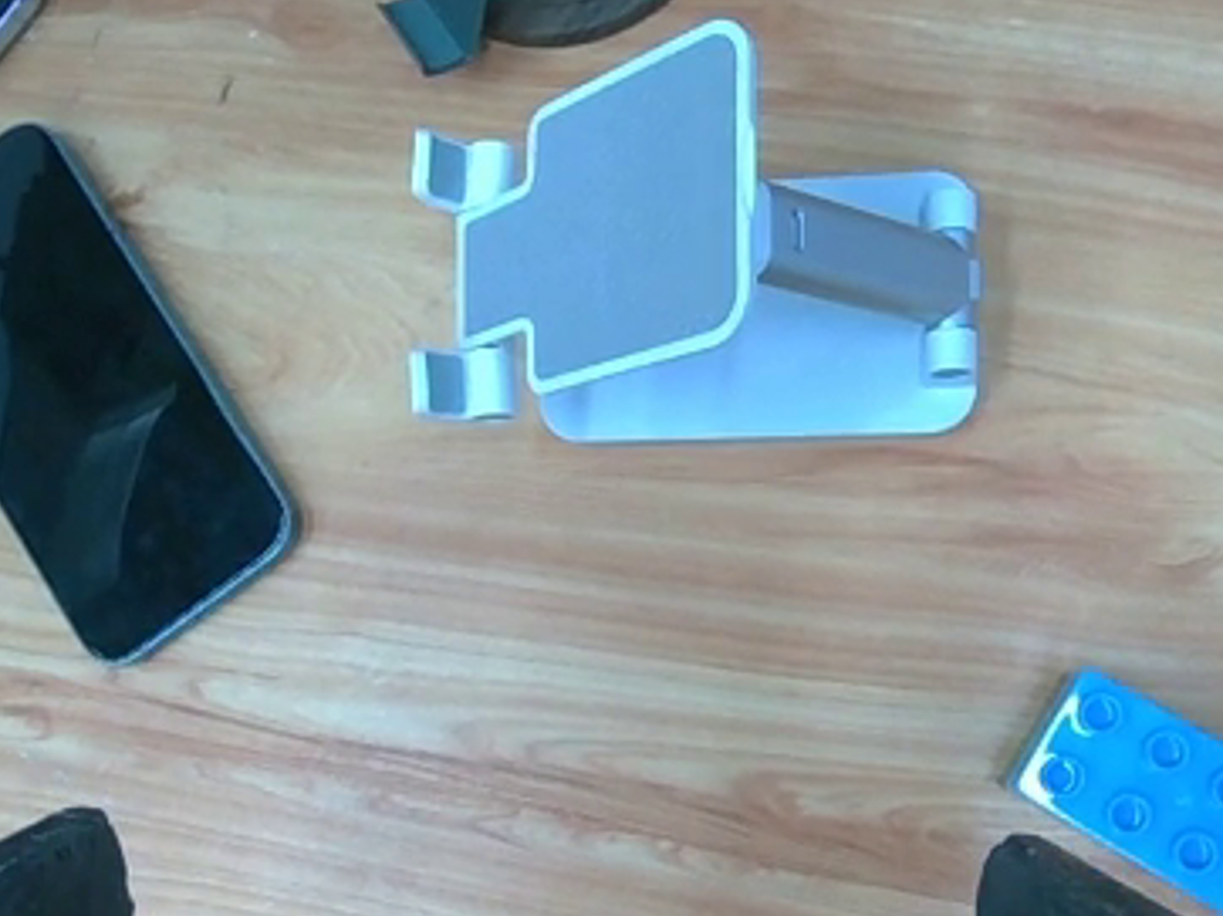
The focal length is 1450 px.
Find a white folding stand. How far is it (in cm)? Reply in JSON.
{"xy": [728, 305], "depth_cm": 27.8}
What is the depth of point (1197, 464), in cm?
35.4
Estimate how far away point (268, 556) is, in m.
0.389
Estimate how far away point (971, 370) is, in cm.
34.6
